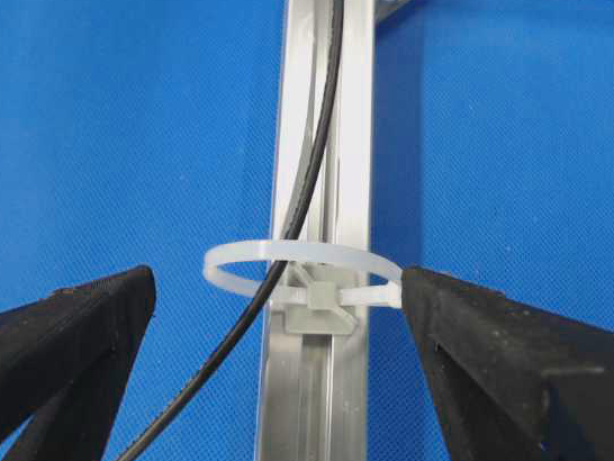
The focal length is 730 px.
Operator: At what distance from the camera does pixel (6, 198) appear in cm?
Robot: 24.2 centimeters
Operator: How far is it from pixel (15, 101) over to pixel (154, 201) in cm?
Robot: 6.5 centimeters
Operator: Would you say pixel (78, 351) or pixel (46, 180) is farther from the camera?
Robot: pixel (46, 180)
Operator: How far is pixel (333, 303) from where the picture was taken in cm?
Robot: 19.8 centimeters
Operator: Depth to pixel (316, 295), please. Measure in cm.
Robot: 19.8 centimeters
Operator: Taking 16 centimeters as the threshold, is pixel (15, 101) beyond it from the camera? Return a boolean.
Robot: true
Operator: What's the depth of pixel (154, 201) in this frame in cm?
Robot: 24.2 centimeters
